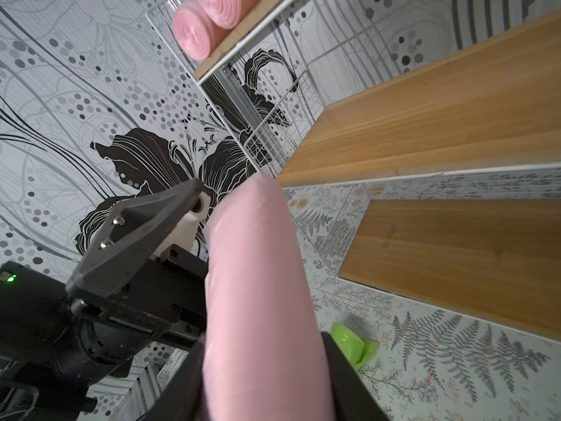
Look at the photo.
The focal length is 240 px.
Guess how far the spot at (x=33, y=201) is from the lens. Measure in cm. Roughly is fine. 47 centimetres
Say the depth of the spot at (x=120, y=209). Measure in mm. 163 millimetres
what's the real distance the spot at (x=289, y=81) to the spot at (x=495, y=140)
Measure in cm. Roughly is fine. 54 centimetres
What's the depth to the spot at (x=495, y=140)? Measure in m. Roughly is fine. 0.18 metres
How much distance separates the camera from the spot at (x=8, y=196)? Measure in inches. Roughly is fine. 18 inches
